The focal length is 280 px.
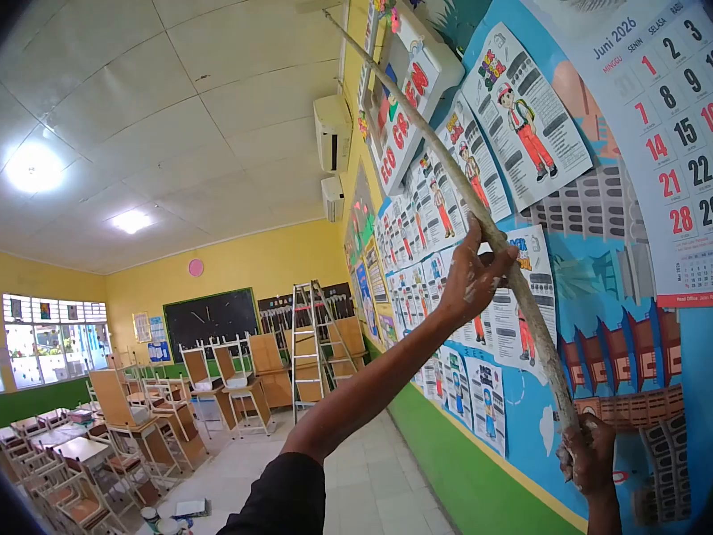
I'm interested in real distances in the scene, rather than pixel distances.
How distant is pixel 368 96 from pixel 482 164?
3.062ft

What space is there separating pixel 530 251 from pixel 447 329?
0.248m

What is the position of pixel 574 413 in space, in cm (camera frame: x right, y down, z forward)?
(27.6, 19.2, 22.9)

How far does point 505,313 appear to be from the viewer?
1.704 feet

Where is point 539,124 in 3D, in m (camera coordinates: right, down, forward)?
(0.269, -0.210, 0.296)

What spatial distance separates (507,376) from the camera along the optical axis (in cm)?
54.4

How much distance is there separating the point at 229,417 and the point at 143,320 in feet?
15.367

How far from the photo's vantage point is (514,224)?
453 mm

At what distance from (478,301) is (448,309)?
39mm

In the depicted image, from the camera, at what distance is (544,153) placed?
1.019ft

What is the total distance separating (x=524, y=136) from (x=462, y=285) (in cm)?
27.0

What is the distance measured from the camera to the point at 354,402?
0.306 meters

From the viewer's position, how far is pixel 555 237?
1.131 ft

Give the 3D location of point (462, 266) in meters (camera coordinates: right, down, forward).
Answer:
(0.128, -0.001, 0.316)

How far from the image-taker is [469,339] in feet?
2.421

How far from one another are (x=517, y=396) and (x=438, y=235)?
1.667ft

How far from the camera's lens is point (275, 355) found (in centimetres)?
496.8

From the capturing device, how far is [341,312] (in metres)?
5.499
